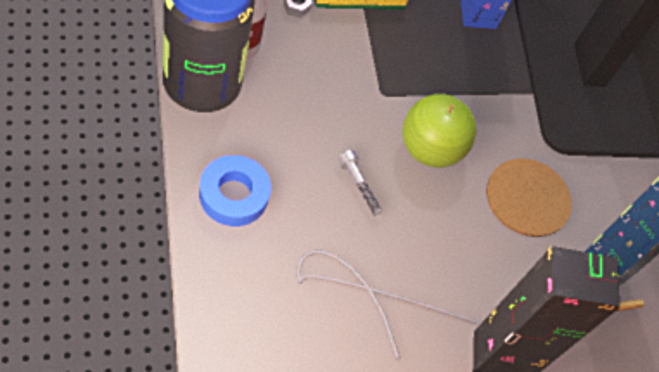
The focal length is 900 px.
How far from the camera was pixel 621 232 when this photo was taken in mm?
788

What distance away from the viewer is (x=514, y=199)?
89.5cm

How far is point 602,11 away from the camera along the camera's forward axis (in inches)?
36.95

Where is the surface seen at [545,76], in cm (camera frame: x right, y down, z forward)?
(22.8, -11.5, 97.1)

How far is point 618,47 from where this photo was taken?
91.9cm

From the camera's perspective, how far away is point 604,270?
0.66m

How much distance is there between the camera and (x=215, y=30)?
774 millimetres

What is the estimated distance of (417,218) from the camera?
0.87 meters

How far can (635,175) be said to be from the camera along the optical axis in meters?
0.94

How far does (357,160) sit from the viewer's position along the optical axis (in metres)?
0.88

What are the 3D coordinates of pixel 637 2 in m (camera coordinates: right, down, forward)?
(0.290, -0.172, 0.872)
